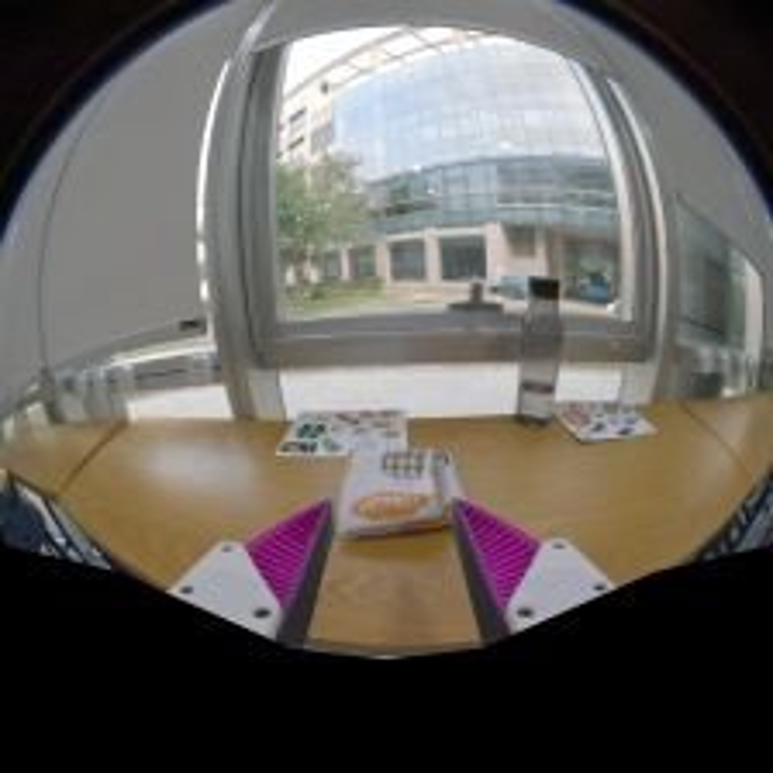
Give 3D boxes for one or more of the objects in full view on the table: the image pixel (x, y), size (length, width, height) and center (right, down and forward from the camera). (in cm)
1. white snack bag: [381, 491], [11.8, 10.5, 4.6], [0.8, 12.5, 33.4] cm

